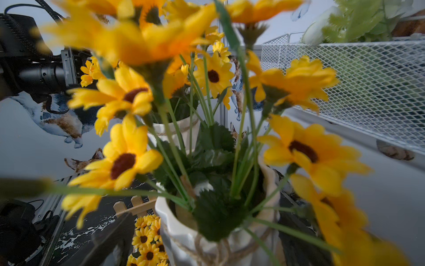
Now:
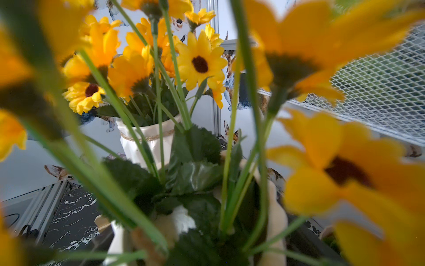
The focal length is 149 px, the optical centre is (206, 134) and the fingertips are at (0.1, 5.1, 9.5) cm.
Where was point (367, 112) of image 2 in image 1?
[358, 117]
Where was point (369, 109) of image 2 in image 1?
[359, 114]
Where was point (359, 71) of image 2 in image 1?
[350, 81]
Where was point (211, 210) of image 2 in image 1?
[224, 185]
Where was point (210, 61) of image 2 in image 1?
[220, 74]
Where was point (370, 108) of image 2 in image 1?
[360, 114]
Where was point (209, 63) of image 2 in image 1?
[220, 75]
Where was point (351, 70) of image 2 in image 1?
[344, 80]
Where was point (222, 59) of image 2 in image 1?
[230, 72]
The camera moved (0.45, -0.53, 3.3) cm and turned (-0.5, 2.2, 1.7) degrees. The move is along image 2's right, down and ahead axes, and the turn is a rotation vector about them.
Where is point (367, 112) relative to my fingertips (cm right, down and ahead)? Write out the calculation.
Same point in image 1: (358, 117)
Lens distortion: small
With the camera's turn undone = (358, 117) rotated by (0.5, -2.2, -1.7) degrees = (346, 112)
Shift in x = 346 - 367 = -21 px
Pixels from centre = 346 - 206 = 140 px
Depth = (focal length · move right - pixels from centre · move ahead) / shift = (149 · 0.45 - 140 · 3.3) / (-21) = (67.05 - 462) / (-21) = -394.95 / (-21) = 18.8 cm
Right of the camera ≈ 20.5 cm
Down from the camera ≈ -2.6 cm
Offset = (right, down, depth) - fingertips = (20.5, -2.6, 18.8) - (0.1, 5.1, 9.5) = (20.4, -7.7, 9.3) cm
Between the fingers? no
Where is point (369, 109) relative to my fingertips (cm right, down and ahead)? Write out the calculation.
Same point in image 1: (359, 114)
Lens distortion: small
With the camera's turn undone = (359, 114) rotated by (0.5, -2.2, -1.7) degrees = (347, 109)
Shift in x = 347 - 369 = -22 px
Pixels from centre = 347 - 206 = 141 px
Depth = (focal length · move right - pixels from centre · move ahead) / shift = (149 · 0.45 - 141 · 3.3) / (-22) = (67.05 - 465.3) / (-22) = -398.25 / (-22) = 18.1 cm
Right of the camera ≈ 19.9 cm
Down from the camera ≈ -2.9 cm
Offset = (right, down, depth) - fingertips = (19.9, -2.9, 18.1) - (0.1, 5.1, 9.5) = (19.8, -8.0, 8.6) cm
Between the fingers? no
